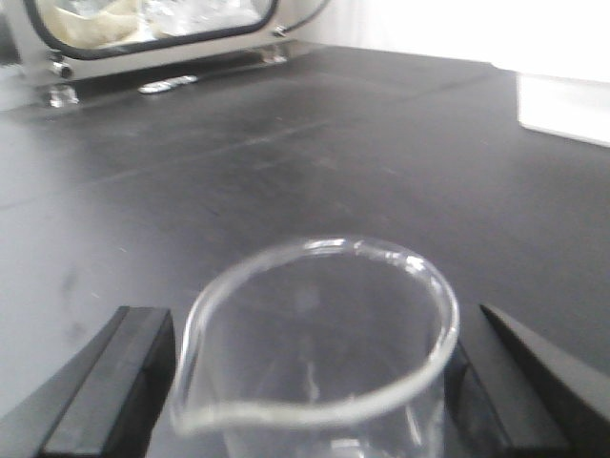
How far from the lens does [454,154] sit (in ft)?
1.288

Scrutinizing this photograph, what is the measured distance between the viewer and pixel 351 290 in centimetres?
21.9

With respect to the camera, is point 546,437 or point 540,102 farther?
point 540,102

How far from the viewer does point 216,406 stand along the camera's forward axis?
17.5cm

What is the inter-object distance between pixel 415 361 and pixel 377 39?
780 mm

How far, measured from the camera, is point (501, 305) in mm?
214

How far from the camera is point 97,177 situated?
411 mm

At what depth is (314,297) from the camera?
8.63 inches

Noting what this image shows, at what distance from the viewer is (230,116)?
1.849ft

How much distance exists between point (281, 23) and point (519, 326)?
780 millimetres

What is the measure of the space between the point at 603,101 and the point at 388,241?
0.207m

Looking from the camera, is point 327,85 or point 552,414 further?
point 327,85

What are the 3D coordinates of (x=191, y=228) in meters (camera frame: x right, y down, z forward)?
(-0.075, 0.009, 0.311)

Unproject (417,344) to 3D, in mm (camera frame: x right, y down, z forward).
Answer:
(42, 48, 172)

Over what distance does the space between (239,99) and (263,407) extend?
523 millimetres

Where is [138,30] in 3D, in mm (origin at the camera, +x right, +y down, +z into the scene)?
(-248, -276, 711)

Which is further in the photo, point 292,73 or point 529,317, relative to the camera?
point 292,73

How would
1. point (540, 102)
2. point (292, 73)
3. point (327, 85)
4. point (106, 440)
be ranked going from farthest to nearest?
point (292, 73) > point (327, 85) > point (540, 102) > point (106, 440)

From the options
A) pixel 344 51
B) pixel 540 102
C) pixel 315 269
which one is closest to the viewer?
pixel 315 269

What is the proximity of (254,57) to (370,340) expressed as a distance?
27.18 inches

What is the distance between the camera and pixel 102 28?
67.8 cm

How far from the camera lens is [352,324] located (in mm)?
202

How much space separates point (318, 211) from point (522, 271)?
0.434ft
